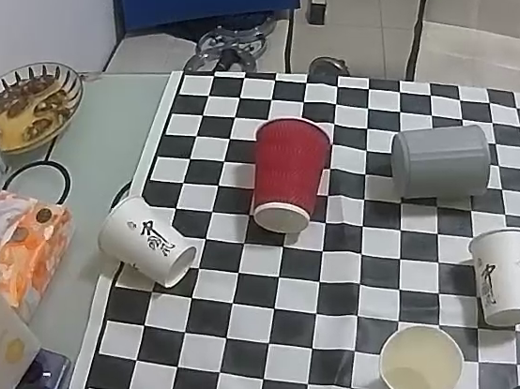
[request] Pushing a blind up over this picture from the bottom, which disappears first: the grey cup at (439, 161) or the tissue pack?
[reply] The tissue pack
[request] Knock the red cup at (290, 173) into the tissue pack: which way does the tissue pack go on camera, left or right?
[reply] Left
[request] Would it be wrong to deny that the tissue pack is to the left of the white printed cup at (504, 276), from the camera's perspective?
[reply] Yes
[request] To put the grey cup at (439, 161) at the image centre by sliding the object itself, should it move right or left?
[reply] Left
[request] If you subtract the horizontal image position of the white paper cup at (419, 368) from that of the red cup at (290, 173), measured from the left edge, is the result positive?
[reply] No
